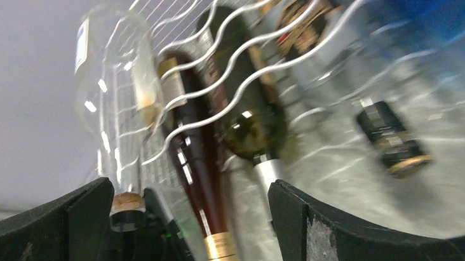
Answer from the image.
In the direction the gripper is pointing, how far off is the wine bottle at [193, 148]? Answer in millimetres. Around 138mm.
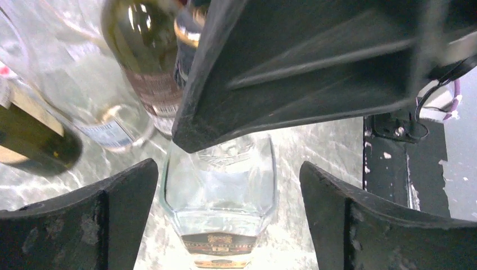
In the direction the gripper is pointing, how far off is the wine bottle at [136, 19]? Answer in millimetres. Around 97mm.
